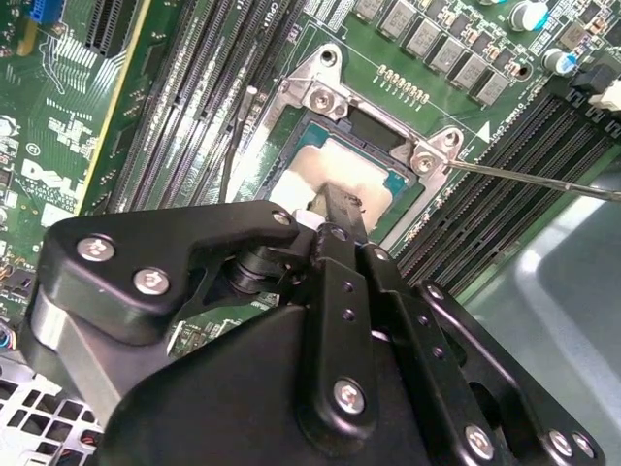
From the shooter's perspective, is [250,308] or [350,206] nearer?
[350,206]

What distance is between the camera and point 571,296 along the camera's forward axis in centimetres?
15.1

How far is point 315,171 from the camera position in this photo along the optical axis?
14.9cm

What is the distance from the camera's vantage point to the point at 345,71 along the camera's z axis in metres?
0.14

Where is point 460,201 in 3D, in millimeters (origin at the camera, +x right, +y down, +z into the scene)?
(64, -13, 163)

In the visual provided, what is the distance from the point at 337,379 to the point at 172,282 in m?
0.03

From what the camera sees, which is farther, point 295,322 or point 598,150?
point 598,150

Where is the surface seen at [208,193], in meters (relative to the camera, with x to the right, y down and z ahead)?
(-0.042, -0.016, 0.161)

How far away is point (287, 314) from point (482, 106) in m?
0.11

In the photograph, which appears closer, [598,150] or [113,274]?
[113,274]

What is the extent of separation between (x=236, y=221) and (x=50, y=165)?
0.11 meters

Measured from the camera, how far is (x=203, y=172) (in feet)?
0.51

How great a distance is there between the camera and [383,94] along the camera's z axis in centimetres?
14.1

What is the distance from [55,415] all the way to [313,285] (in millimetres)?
235

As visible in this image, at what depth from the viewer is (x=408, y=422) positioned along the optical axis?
0.07 meters

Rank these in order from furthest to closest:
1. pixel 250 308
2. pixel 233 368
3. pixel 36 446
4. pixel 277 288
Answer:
1. pixel 36 446
2. pixel 250 308
3. pixel 277 288
4. pixel 233 368

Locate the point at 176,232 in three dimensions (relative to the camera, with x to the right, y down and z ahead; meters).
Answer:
(-0.029, 0.000, 0.084)

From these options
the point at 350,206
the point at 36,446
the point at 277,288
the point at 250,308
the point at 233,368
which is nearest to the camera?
the point at 233,368

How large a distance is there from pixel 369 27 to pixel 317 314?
10.2cm

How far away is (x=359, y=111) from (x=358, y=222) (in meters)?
0.04

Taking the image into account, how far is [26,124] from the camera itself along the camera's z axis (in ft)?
0.48

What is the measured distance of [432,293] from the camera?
0.12 m

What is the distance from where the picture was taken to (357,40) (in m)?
0.13
